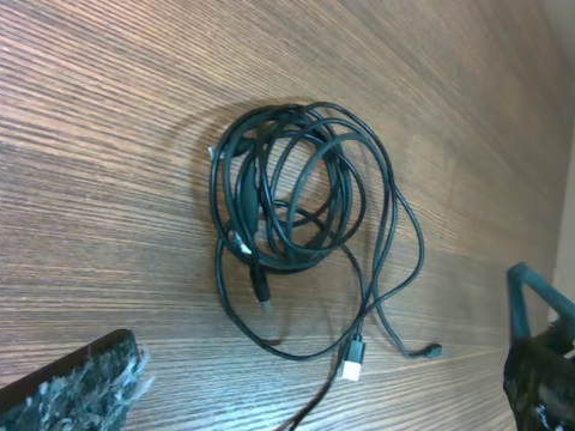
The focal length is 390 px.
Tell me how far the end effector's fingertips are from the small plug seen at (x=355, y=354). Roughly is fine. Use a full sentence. From the fingertips, the distance to the small plug seen at (x=355, y=354) comes to 9 inches.
